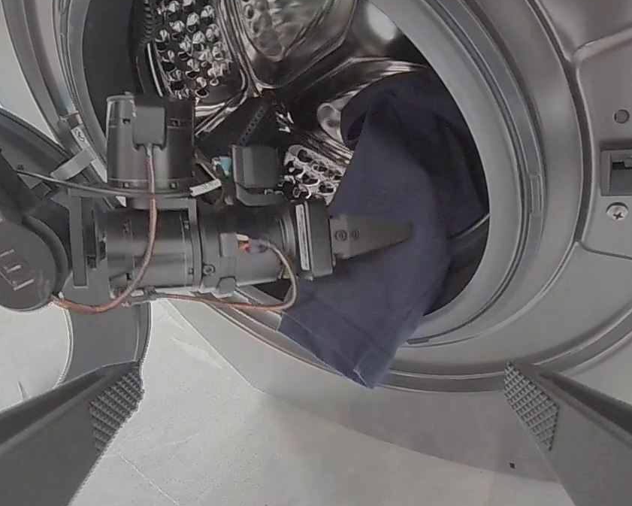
Q1. Tell me the distance from the viewpoint to the surface at <222, 454>. Use m. Format: JSON
A1. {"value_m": 0.637}

Q2. Tell me the distance from the viewpoint to the surface at <361, 413>. Use m. Format: JSON
A2. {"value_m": 0.492}

Q3. Tell me the distance from the viewpoint to the surface at <560, 355>. Use m. Format: JSON
A3. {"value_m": 0.215}

Q4. Tell me the distance from the viewpoint to the surface at <389, 421>. Use m. Format: JSON
A4. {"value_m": 0.458}

Q5. Tell me the distance from the viewpoint to the surface at <312, 31>. Use m. Format: JSON
A5. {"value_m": 0.436}

